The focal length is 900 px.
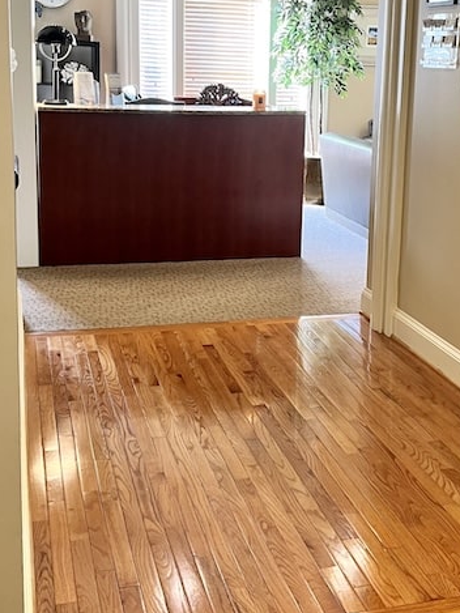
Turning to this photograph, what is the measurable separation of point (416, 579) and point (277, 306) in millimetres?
2655

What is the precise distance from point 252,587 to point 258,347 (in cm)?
200

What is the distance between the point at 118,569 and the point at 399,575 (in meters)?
0.80

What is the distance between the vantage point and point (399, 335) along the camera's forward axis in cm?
453

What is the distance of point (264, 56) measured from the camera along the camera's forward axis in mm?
8301

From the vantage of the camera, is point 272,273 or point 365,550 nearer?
point 365,550

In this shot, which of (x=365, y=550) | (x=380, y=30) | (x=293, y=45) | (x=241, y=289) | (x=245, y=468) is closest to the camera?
(x=365, y=550)

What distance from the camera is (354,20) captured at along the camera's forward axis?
803 centimetres

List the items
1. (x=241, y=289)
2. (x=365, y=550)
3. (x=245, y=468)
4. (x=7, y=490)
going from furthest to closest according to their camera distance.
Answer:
(x=241, y=289)
(x=245, y=468)
(x=365, y=550)
(x=7, y=490)

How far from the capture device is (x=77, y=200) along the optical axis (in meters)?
5.75

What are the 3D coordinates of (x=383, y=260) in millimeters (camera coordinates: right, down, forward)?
(783, -234, 4530)

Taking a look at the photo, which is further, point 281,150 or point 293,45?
point 293,45

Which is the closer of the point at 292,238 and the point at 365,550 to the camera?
the point at 365,550

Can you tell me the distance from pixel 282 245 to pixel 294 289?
2.56 feet

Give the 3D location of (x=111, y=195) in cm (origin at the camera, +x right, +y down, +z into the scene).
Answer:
(-76, -72, 578)

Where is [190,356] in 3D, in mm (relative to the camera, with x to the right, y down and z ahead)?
(-187, 231, 4326)

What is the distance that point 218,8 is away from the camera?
810 cm

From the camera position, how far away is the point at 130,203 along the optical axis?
19.1 ft

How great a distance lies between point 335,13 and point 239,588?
20.3 feet

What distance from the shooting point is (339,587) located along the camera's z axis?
2.54 metres

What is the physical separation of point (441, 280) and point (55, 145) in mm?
2731

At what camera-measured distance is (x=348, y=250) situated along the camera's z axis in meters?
6.47

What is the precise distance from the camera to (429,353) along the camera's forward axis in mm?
4198
